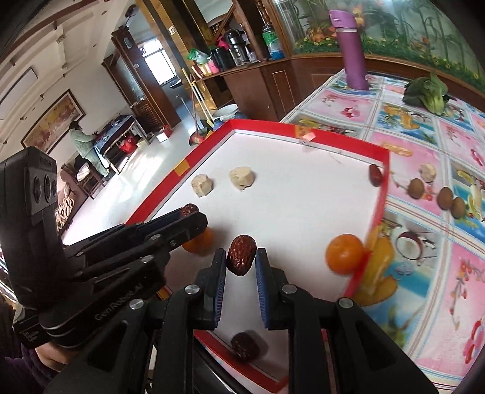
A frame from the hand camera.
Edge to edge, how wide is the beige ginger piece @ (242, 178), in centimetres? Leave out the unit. 2.7
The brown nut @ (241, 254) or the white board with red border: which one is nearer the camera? brown nut
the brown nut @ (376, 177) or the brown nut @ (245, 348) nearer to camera brown nut @ (245, 348)
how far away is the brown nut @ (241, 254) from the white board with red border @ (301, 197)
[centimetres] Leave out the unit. 10.9
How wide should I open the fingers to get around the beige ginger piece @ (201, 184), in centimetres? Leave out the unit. 2.6
